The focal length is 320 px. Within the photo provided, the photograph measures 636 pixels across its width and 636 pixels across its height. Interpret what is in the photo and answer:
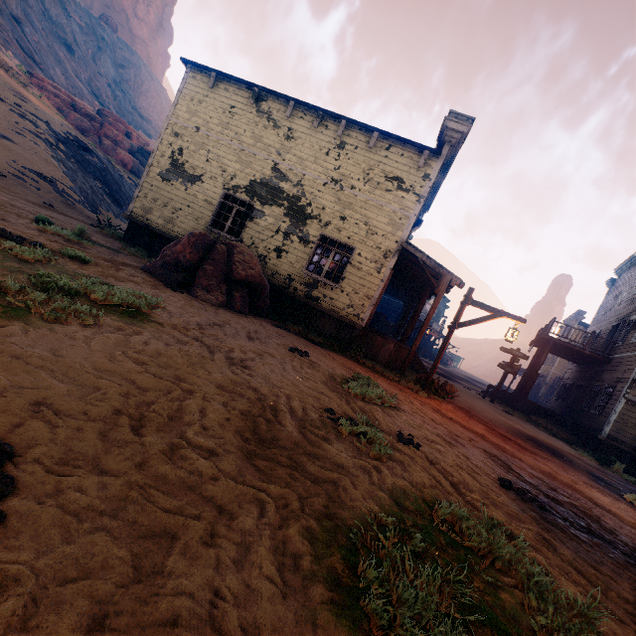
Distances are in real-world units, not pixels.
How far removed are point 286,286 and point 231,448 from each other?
910cm

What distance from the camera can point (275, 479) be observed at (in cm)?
230

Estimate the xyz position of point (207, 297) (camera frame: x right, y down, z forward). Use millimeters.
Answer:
(-2774, -510, 7961)

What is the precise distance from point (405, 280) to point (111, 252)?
1268cm

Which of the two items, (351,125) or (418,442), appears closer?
(418,442)

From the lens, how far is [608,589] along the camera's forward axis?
2924 mm

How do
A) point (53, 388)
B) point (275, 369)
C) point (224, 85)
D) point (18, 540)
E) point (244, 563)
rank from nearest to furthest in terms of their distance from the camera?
point (18, 540) < point (244, 563) < point (53, 388) < point (275, 369) < point (224, 85)

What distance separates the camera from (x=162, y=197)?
1210 cm

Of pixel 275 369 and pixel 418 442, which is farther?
pixel 275 369

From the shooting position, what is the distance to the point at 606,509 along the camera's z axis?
591 cm

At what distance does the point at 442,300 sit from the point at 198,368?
4654 cm

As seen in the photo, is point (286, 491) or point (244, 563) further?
point (286, 491)

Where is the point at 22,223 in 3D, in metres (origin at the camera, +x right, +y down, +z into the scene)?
(-6.65, -2.13, 7.15)

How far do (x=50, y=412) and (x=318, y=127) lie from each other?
11.8 metres

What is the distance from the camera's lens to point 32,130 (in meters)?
18.0

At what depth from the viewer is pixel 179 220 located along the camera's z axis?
12.0 metres

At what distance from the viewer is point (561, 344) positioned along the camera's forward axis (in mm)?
17906

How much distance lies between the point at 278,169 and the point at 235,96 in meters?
3.26

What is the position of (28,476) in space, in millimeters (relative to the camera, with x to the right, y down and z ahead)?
(-1328, 727, 1458)

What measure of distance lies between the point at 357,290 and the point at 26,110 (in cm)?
2389

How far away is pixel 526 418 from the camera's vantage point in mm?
16281

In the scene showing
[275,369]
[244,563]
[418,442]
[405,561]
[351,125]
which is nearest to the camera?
[244,563]

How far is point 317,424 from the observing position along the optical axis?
11.8 feet
